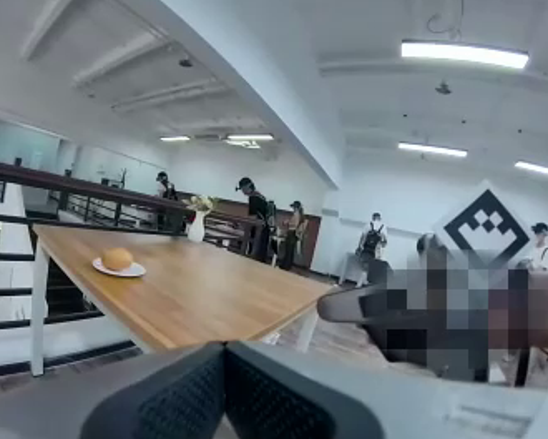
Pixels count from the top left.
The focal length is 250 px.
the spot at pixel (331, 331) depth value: 2.837 meters
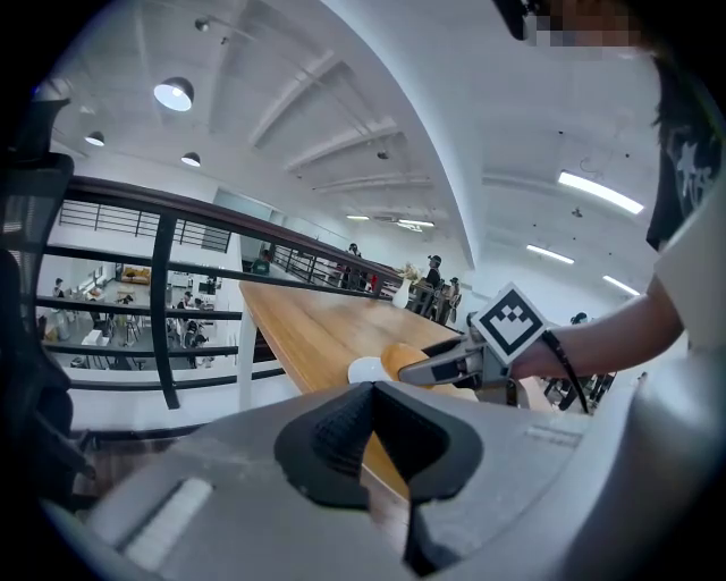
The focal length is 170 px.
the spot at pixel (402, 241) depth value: 5.481 meters
